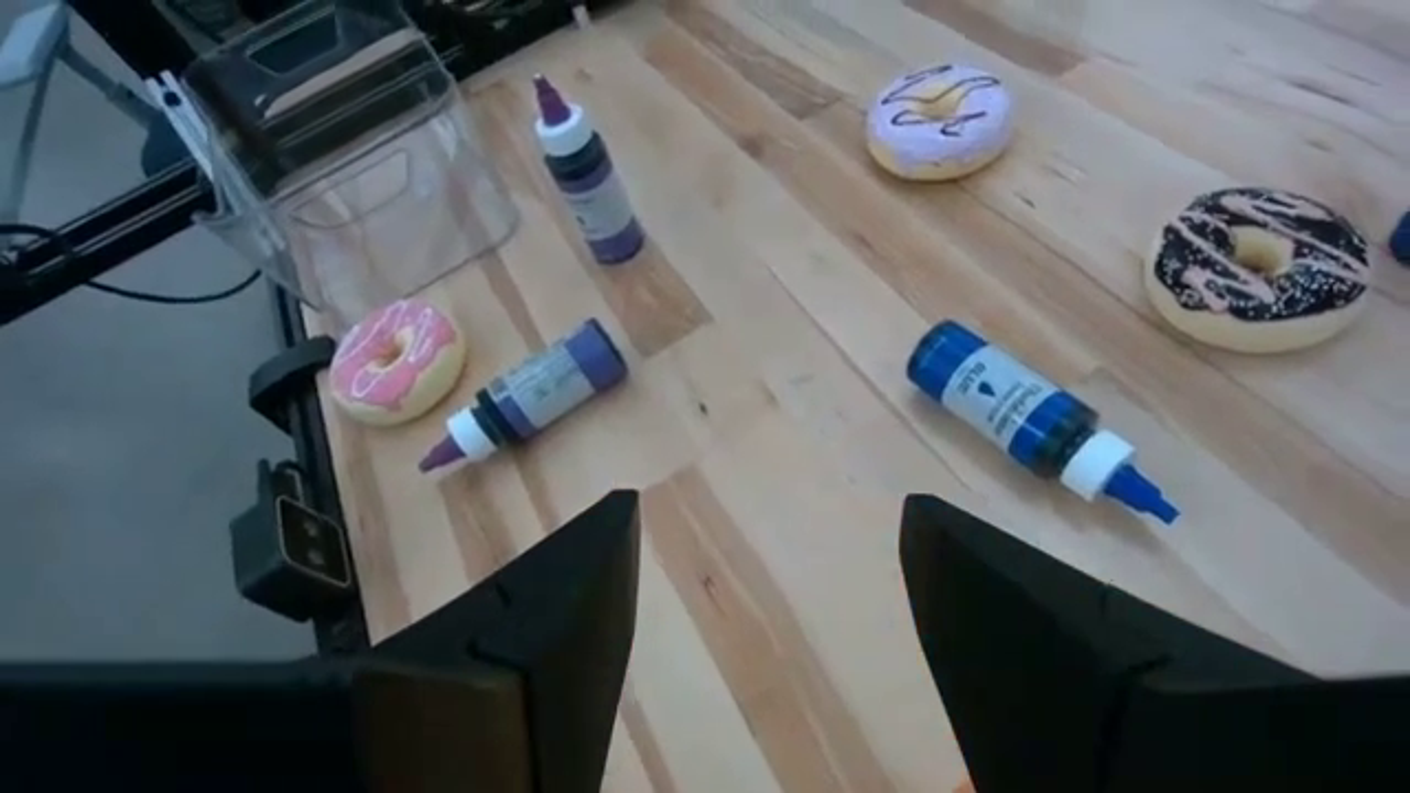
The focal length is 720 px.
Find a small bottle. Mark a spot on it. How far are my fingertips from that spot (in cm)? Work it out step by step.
Where the fingertips would meet: pixel (774, 522), depth ≈ 10.9 cm
Small bottle: pixel (1029, 417), depth ≈ 28.9 cm
Forward = object depth - fingertip depth = 28.9 - 10.9 = 18.0 cm
Right of the fingertips ≈ 12.1 cm
Down from the fingertips ≈ -1.2 cm
Total distance = √(forward² + right² + down²) = √(18.0² + 12.1² + (-1.2)²) = 21.7 cm
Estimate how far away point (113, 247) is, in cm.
61.7
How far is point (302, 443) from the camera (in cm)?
43.5
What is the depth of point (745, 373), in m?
0.378
